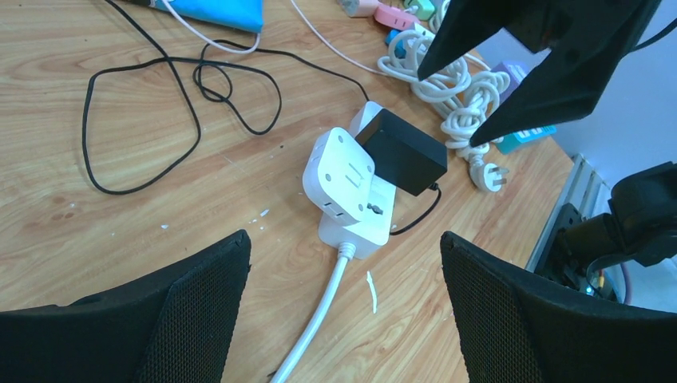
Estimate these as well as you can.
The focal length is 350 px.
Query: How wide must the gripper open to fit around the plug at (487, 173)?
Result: Approx. 3.7 centimeters
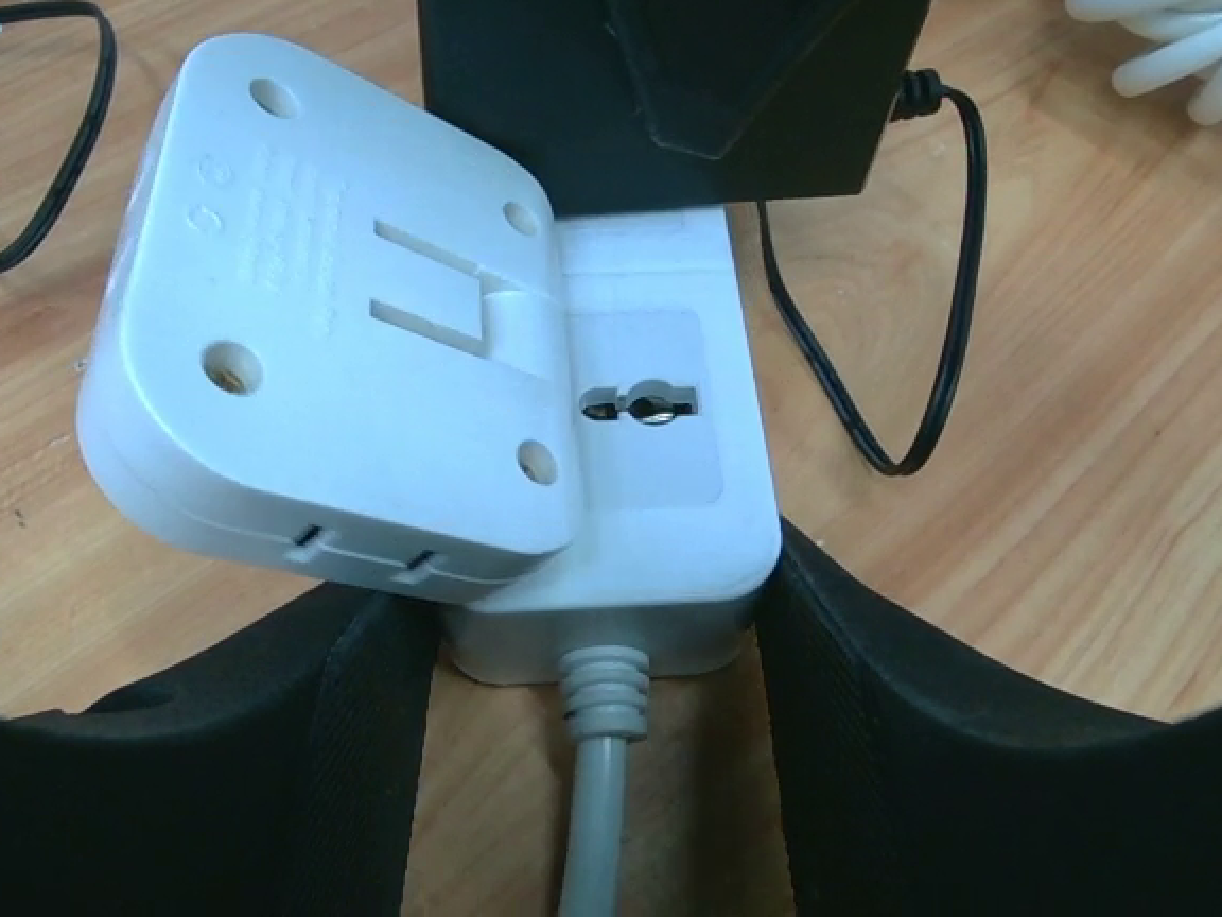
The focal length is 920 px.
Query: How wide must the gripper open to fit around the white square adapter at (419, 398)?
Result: Approx. 8.4 centimeters
